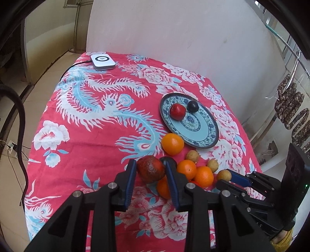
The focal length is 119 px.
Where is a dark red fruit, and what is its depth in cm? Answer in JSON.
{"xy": [151, 171], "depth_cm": 11.3}
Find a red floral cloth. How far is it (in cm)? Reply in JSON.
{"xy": [87, 135], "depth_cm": 15.9}
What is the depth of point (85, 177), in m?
0.127
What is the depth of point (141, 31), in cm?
29.1
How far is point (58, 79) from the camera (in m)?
0.978
